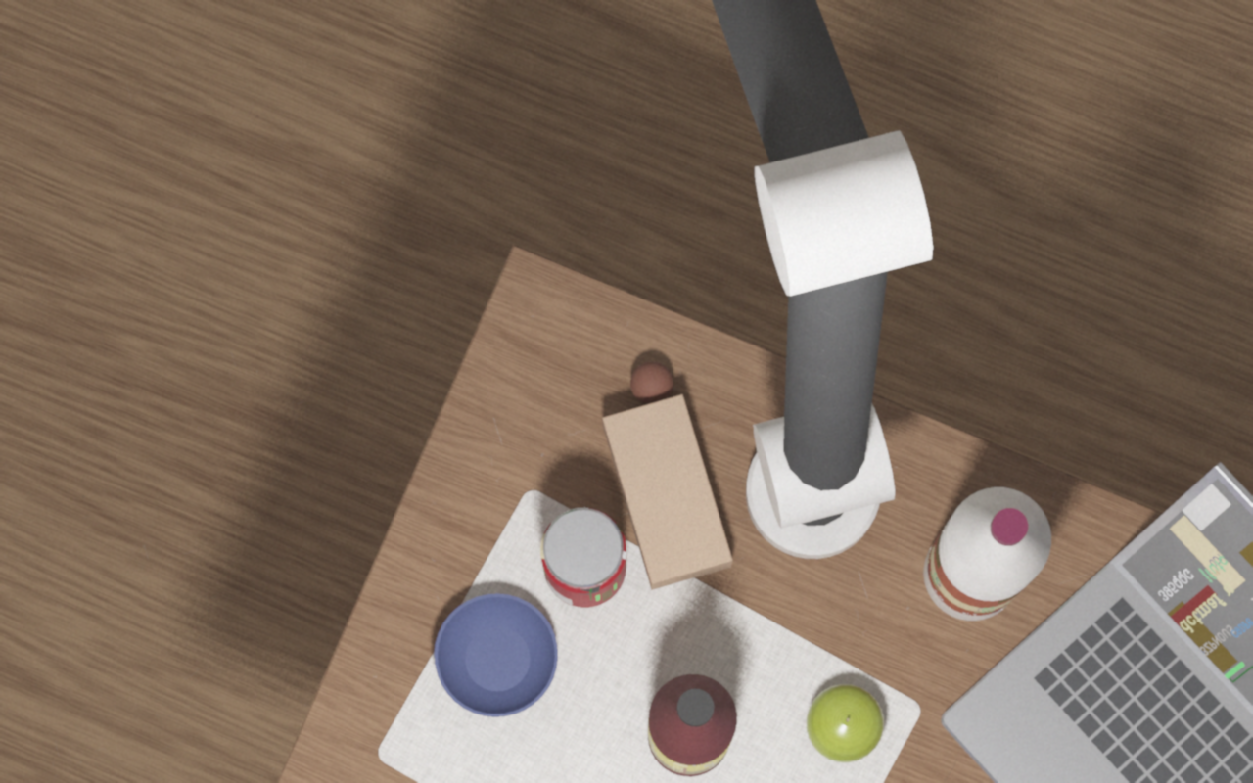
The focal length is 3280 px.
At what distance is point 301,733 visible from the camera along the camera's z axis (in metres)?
2.988

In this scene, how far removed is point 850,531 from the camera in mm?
2985

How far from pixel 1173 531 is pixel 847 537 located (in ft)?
0.960

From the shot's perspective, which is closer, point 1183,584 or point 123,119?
point 1183,584

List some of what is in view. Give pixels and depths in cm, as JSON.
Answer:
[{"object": "bottle", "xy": [987, 553], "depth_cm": 274.4}, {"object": "box", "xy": [667, 492], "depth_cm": 297.6}]

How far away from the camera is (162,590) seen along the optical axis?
12.464ft

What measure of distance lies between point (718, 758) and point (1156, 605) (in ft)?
1.471

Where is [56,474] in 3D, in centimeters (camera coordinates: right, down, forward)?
(-66.4, 9.6, 382.3)

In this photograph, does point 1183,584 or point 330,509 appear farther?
point 330,509

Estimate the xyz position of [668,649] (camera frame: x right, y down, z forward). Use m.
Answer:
(0.038, 0.236, 3.000)

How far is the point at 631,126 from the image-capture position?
389.8 centimetres

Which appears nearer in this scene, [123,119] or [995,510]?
[995,510]

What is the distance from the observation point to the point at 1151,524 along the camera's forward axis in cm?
293.7

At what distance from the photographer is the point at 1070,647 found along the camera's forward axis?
117.65 inches

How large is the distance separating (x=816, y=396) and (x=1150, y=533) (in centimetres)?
51.4

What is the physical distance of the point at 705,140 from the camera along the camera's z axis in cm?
389.5

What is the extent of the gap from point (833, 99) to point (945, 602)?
0.786m

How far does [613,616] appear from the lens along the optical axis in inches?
118.31
